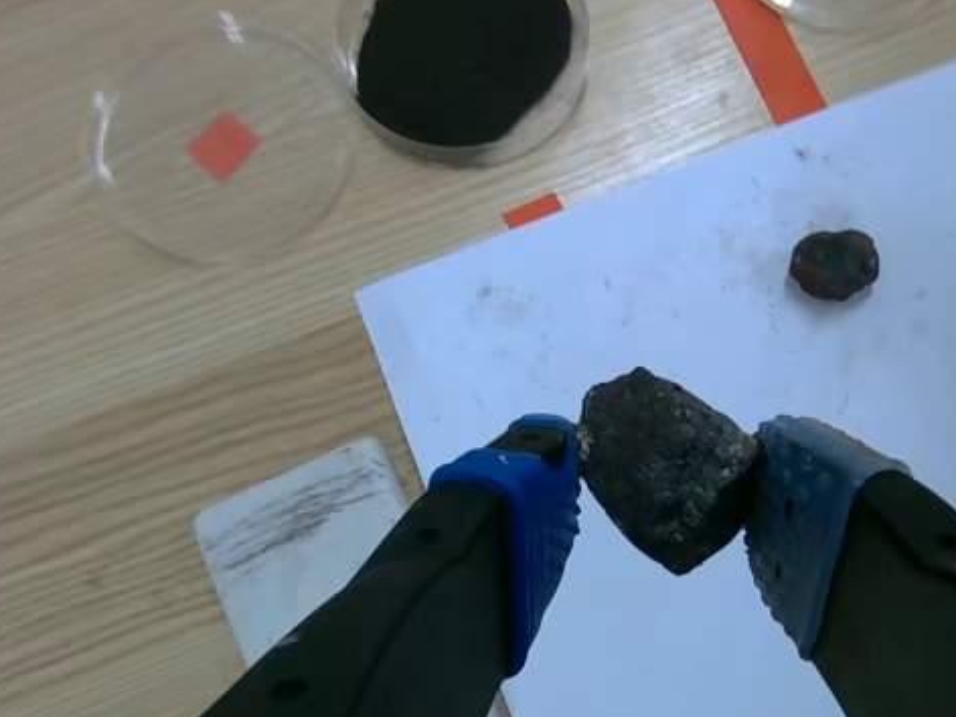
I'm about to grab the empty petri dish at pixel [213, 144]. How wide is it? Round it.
9 cm.
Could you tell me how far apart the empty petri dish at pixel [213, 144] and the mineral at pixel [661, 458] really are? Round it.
24 cm.
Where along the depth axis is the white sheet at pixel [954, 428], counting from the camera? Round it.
25 cm.
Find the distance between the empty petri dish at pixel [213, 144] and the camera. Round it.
28 cm.
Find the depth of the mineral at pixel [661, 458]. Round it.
14 cm.
